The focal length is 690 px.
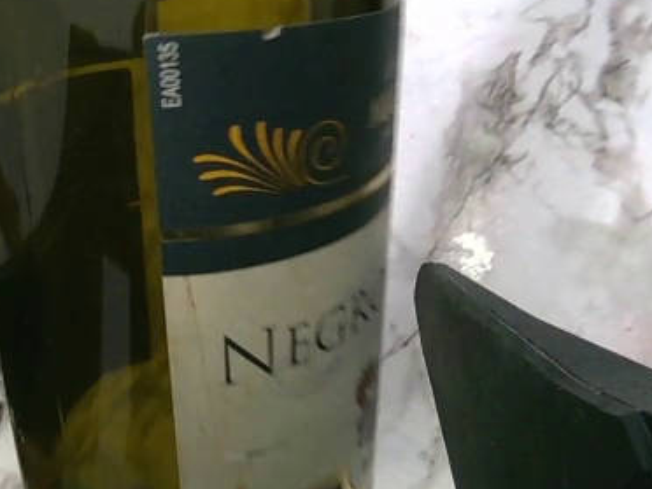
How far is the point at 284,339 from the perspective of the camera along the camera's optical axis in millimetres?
102

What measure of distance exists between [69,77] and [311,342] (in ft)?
0.169

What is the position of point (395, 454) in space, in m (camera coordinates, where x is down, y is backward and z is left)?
(0.095, -0.324, -0.030)

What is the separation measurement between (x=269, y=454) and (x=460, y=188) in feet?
0.898

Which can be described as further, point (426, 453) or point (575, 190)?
point (575, 190)

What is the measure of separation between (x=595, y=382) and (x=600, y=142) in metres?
0.297

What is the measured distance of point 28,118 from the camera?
0.085 m

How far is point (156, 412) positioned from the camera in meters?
0.101

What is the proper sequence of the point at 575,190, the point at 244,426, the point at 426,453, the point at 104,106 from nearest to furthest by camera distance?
the point at 104,106
the point at 244,426
the point at 426,453
the point at 575,190

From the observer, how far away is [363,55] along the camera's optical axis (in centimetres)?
9.3

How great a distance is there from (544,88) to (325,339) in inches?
12.14

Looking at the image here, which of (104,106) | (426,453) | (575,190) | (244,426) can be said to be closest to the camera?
(104,106)

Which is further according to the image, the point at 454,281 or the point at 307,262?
the point at 454,281

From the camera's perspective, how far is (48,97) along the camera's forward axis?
0.084 metres

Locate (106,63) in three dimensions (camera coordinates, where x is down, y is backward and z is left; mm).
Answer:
(-22, -81, 27)

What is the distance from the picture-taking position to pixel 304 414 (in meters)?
0.109

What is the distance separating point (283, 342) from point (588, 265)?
270mm

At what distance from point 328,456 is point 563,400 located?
44 mm

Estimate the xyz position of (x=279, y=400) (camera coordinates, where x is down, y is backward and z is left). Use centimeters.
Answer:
(2.3, -10.5, 0.7)

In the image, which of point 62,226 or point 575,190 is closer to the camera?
point 62,226

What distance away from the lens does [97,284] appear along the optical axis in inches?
3.68

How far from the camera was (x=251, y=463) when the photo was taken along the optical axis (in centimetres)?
10.8

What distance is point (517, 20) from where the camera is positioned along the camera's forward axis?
392 millimetres
